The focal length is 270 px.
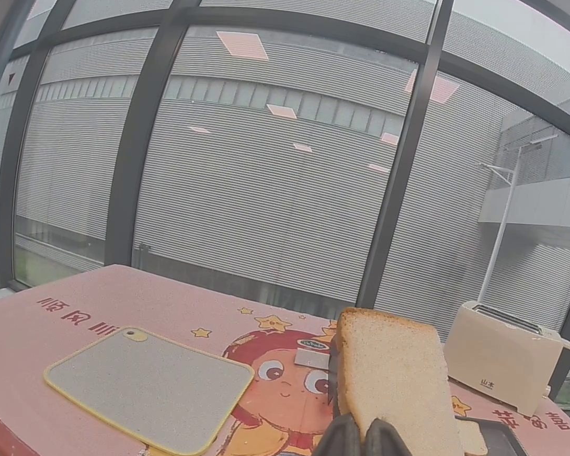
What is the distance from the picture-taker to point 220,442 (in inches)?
10.08

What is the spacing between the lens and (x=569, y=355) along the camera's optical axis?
0.989 m

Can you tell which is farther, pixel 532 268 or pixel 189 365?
pixel 532 268

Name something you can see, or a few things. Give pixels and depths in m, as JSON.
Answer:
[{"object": "cream toaster", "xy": [504, 357], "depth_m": 0.355}, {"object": "dark plate", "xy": [510, 451], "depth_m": 0.217}]

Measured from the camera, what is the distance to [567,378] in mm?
1067

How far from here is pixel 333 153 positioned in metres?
1.435

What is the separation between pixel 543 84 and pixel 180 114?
2.155 m

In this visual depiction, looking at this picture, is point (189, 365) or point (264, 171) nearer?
point (189, 365)

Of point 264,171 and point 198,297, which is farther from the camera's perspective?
point 264,171

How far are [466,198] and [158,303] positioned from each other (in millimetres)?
1436

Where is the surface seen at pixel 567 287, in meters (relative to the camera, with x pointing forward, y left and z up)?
(1.106, -1.771, -0.303)

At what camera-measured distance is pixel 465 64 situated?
1.181m

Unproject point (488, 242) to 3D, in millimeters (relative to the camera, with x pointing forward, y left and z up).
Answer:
(1228, -1102, -40)

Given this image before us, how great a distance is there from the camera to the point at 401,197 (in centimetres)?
122.9

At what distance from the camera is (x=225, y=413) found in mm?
301

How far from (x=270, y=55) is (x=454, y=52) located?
1.015 m

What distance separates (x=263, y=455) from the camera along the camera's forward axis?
0.243m

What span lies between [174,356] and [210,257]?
1.212 meters
